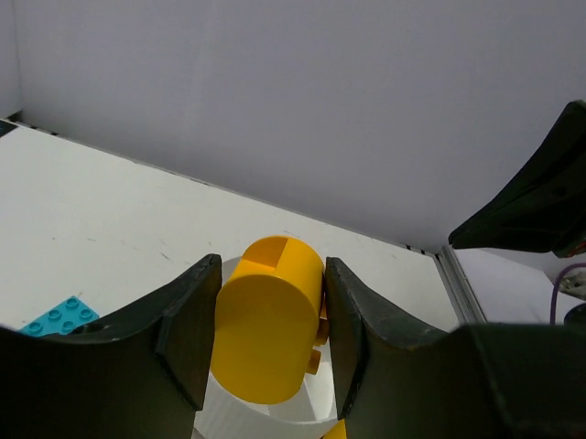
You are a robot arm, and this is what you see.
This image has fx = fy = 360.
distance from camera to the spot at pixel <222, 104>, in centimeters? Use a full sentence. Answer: The estimated depth of the spot at pixel <222, 104> from the camera is 53.0 cm.
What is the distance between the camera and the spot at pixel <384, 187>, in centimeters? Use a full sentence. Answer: The range from the camera to the spot at pixel <384, 187> is 60.4 cm.
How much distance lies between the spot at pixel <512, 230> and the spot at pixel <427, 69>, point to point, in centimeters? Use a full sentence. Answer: Measured point to point, the spot at pixel <512, 230> and the spot at pixel <427, 69> are 31.0 cm apart.
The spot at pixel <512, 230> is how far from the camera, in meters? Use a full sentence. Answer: The estimated depth of the spot at pixel <512, 230> from the camera is 0.275 m.
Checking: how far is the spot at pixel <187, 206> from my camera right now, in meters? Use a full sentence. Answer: The range from the camera to the spot at pixel <187, 206> is 0.489 m.
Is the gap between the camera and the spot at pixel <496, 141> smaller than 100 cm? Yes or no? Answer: Yes.
